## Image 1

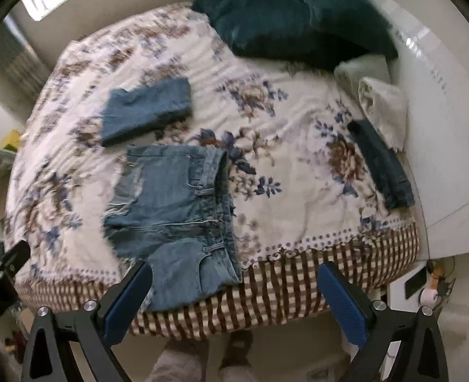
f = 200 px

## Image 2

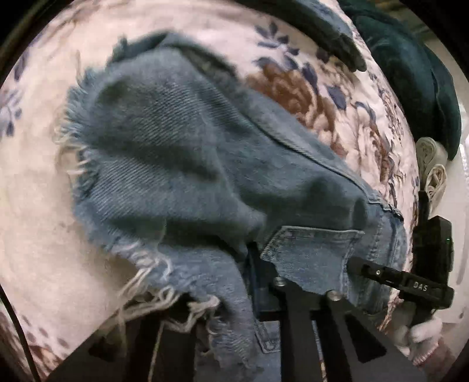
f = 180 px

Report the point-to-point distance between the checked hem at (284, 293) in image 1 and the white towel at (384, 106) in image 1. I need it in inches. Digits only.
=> 26.4
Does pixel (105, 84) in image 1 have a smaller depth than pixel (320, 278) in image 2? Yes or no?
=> No.
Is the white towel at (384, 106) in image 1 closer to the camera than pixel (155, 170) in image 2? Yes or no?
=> No.
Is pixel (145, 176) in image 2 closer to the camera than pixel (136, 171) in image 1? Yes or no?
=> Yes.
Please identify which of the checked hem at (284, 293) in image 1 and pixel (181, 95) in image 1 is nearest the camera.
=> checked hem at (284, 293) in image 1
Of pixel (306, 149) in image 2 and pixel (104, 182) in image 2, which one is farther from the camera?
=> pixel (306, 149) in image 2
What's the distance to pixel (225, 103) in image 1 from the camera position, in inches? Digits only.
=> 23.2
